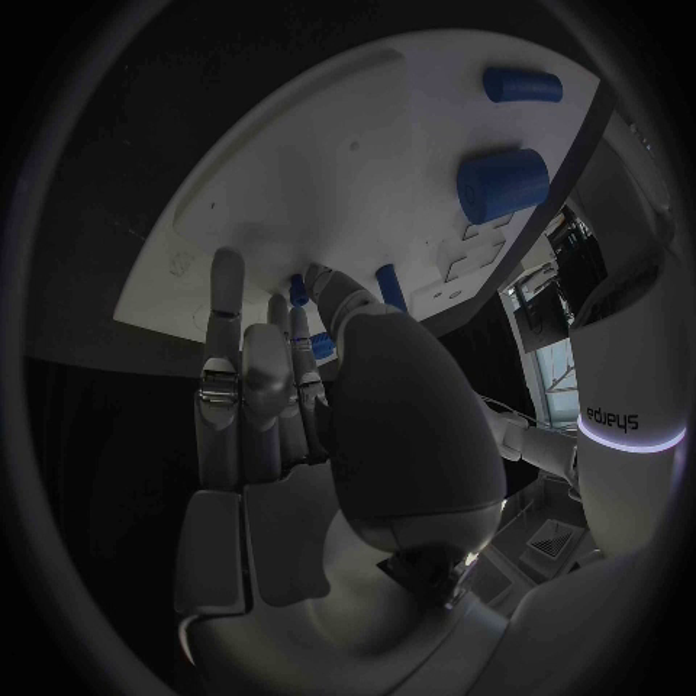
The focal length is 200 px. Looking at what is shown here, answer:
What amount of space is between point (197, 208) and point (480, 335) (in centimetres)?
157.5

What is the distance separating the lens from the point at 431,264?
7.66 inches

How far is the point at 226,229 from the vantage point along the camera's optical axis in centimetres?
7.4

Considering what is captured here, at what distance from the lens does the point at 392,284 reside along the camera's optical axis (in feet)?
0.470

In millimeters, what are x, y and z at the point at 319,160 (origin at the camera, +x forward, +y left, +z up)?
(64, 9, 60)

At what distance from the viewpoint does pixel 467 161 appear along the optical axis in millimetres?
87

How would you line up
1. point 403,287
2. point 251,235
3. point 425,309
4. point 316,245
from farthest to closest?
point 425,309, point 403,287, point 316,245, point 251,235

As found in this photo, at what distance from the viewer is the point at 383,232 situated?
4.46 inches

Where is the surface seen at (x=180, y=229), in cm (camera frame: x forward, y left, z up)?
(6.1, 7.1, 4.1)

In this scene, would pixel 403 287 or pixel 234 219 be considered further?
pixel 403 287

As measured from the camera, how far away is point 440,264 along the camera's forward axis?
0.184m

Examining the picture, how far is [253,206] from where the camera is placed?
0.071 metres

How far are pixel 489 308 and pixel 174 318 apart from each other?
1.672 meters

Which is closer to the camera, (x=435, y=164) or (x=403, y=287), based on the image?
(x=435, y=164)

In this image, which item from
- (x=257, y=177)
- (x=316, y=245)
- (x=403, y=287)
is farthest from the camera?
(x=403, y=287)

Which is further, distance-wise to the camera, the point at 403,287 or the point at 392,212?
the point at 403,287

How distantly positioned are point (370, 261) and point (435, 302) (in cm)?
20.6

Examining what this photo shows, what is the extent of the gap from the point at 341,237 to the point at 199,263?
8.9cm

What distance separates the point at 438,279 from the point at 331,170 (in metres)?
0.208

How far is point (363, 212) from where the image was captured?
0.095 m

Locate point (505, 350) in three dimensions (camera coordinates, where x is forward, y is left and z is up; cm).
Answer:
(117.1, -122.3, -1.9)

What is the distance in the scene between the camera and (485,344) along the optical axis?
1.205 m

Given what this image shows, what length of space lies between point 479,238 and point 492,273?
0.642 ft
